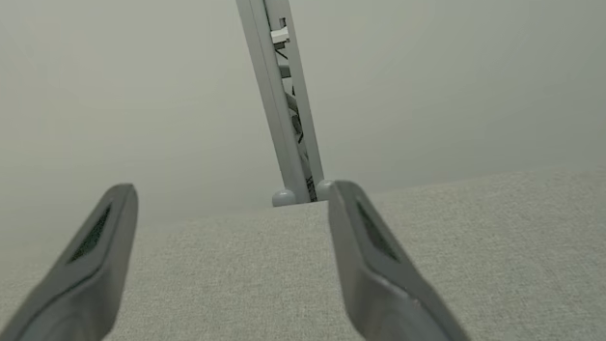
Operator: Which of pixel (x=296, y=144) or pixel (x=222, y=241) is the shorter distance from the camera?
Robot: pixel (x=222, y=241)
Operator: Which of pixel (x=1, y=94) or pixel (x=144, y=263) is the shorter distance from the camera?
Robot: pixel (x=144, y=263)
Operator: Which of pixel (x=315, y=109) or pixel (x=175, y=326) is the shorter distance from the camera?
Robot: pixel (x=175, y=326)
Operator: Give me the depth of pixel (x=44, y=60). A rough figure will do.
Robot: 67 cm
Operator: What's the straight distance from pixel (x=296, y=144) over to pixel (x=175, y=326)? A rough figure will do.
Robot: 46 cm
